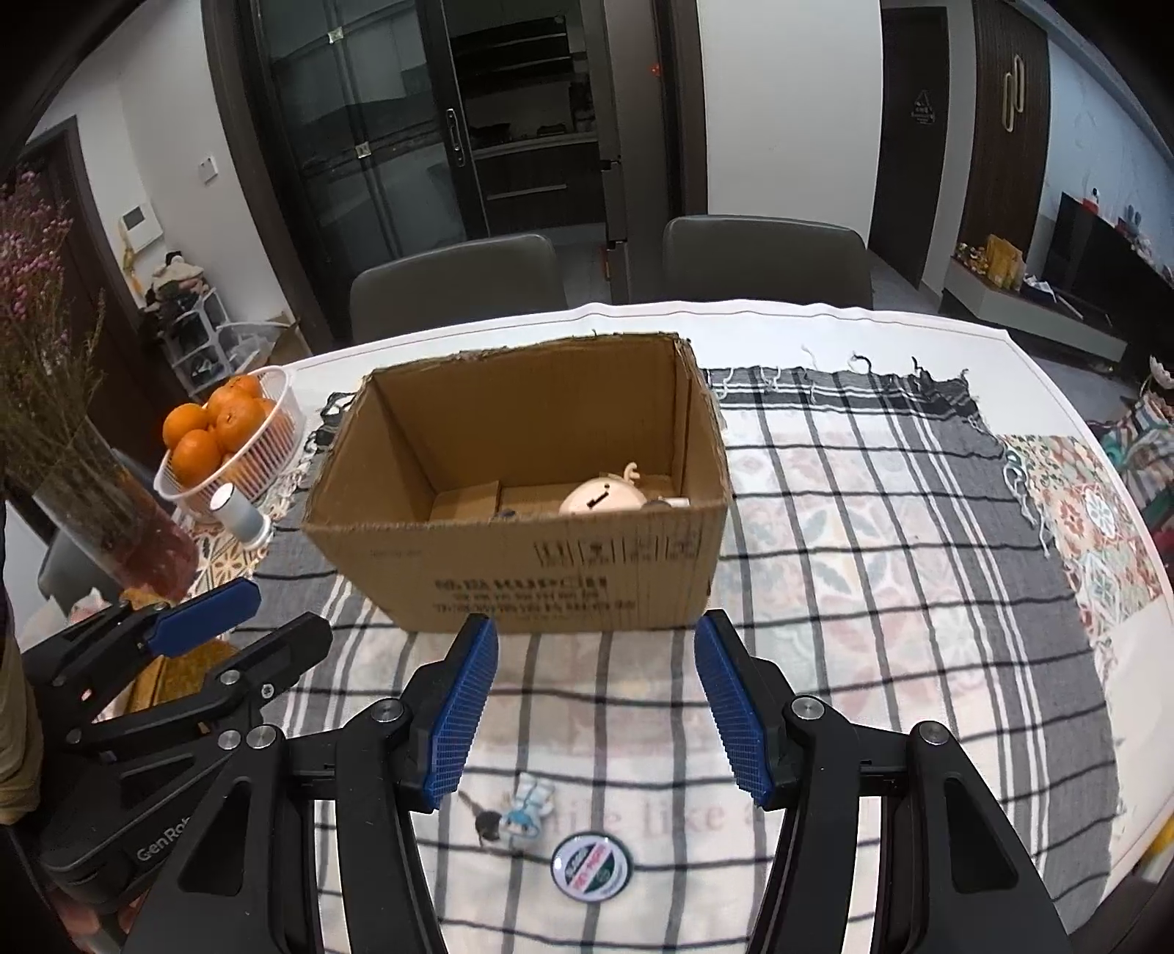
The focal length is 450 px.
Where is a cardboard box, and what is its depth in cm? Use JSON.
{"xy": [446, 445], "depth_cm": 36.2}
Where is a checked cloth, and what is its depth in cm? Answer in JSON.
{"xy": [882, 564], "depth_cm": 32.1}
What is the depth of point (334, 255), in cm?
133.0
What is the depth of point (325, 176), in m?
1.06
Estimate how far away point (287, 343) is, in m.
1.39
